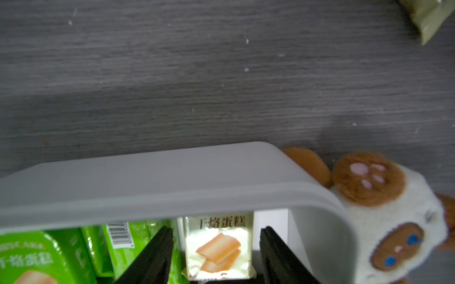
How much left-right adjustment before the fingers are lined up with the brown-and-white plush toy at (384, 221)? right by 82 mm
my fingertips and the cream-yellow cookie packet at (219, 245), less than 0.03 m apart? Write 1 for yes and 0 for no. 1
